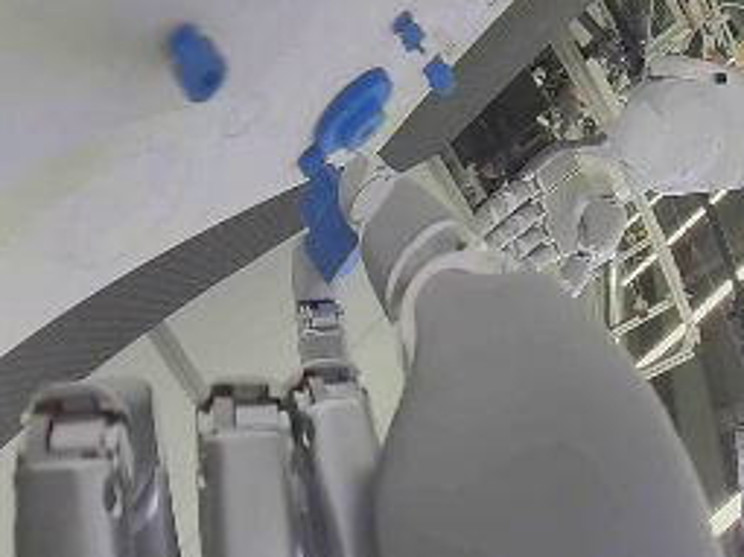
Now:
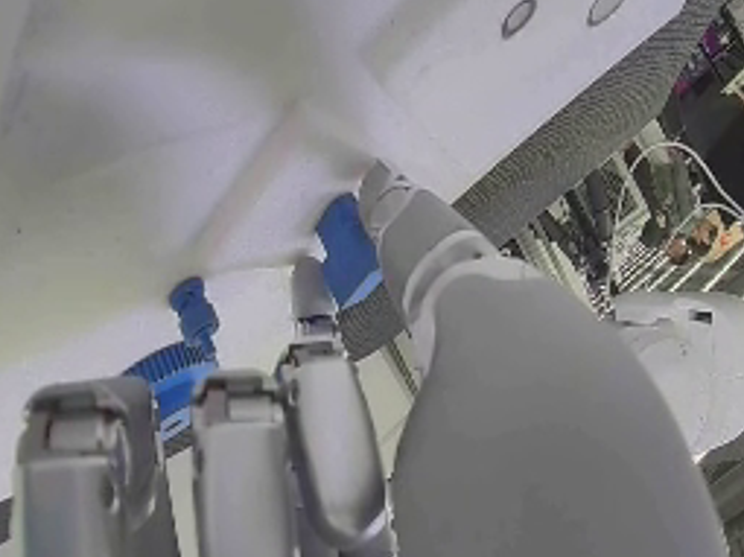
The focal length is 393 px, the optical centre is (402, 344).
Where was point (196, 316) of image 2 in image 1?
[408, 35]
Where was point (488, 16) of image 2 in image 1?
out of view
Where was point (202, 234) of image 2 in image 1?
out of view
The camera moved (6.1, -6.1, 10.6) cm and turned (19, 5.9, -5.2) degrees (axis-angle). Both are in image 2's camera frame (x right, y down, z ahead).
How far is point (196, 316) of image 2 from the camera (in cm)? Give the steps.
In image 1: (408, 35)
Lens distortion: too large to triangulate
Estimated depth ~ 12.4 cm
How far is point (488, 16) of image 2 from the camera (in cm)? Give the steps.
In image 1: out of view, so can't triangulate
Estimated depth ~ 9.3 cm
